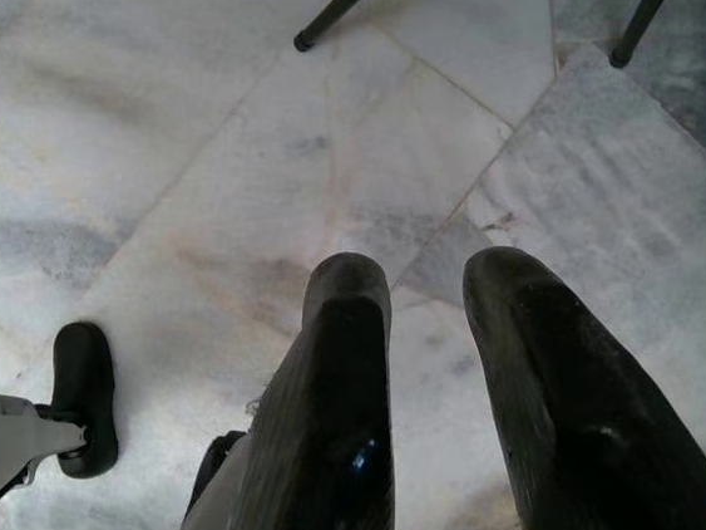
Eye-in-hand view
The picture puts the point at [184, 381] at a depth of 65.7 centimetres.
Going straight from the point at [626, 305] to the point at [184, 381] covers 58.0 centimetres.
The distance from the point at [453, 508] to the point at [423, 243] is 33.9 centimetres.
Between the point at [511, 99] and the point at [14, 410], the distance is 65.4 centimetres.
